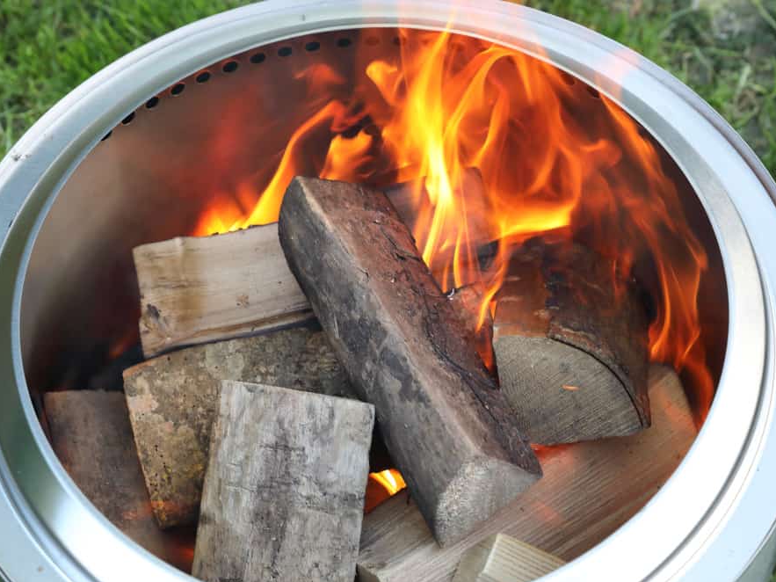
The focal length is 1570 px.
Give the 3D distance separating the split log at (406, 354) and the wood pile at (374, 398). Roughly is fine. -> 33 mm.
Range to the flame at (515, 163)? Roughly is fine. -> 1047 mm.
